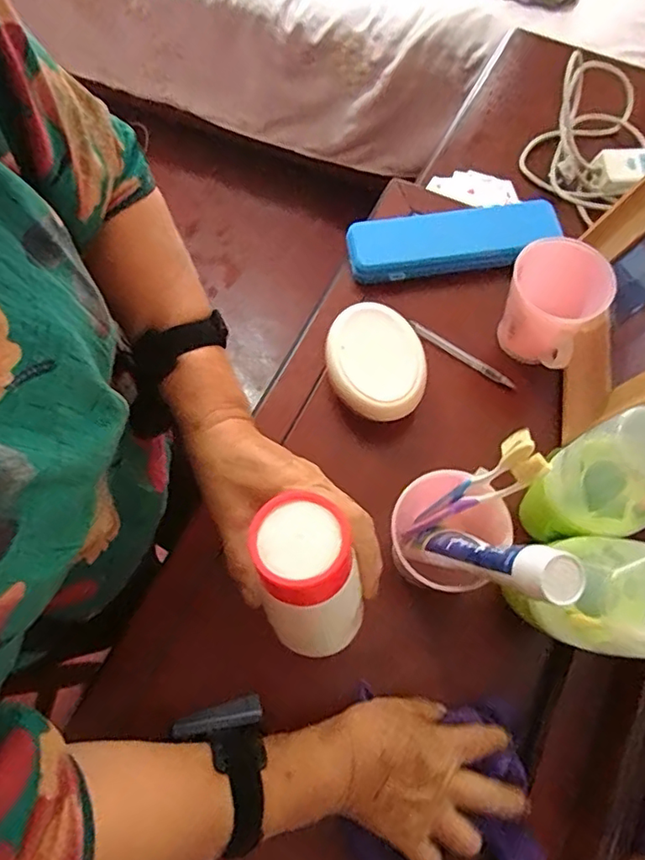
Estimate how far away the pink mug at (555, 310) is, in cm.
58.8
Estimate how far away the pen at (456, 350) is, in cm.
62.9
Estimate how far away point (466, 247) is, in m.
0.644
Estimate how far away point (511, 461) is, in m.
0.453
